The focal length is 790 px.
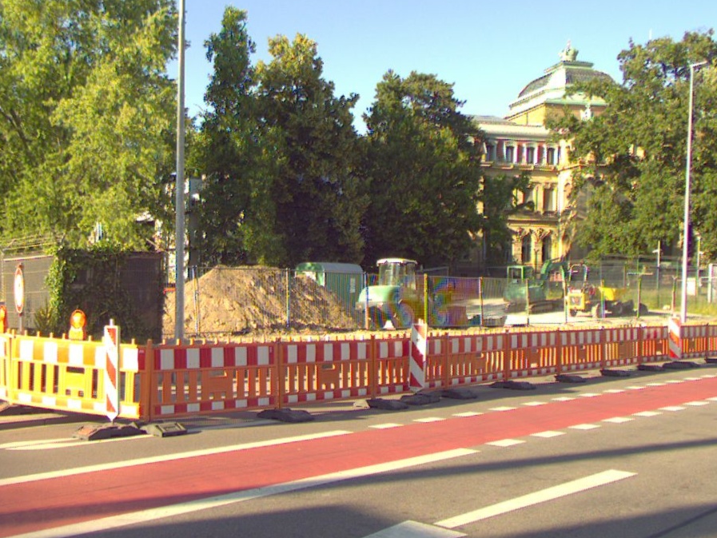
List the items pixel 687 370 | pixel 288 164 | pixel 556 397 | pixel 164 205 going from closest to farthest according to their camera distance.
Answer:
1. pixel 556 397
2. pixel 687 370
3. pixel 288 164
4. pixel 164 205

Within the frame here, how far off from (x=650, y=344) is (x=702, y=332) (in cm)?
332

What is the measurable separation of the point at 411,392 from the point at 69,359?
19.2ft

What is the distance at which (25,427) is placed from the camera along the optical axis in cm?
941

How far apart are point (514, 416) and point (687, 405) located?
3.10m

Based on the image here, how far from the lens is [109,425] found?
904 centimetres

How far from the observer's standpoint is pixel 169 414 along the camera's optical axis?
10.2m

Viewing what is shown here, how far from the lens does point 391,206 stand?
5648 cm

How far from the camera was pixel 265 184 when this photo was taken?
156ft

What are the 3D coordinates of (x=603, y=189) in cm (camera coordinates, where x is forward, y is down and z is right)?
(8009, -700, 2221)

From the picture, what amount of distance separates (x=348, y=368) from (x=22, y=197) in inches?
1077

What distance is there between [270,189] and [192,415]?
120 feet

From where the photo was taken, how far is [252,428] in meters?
9.82

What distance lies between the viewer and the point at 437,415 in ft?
37.6

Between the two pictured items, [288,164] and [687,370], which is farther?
[288,164]

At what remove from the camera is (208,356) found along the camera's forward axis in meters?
10.3

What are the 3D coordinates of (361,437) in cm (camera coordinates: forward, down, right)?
(921, 186, 2)

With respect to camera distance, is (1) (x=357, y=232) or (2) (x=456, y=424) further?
(1) (x=357, y=232)

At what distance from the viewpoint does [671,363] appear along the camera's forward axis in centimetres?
2212

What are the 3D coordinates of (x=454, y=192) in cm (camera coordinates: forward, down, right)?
(5396, -473, 596)

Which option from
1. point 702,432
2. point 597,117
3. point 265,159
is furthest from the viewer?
point 597,117

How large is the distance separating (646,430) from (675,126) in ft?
210

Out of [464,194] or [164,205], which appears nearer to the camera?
[464,194]
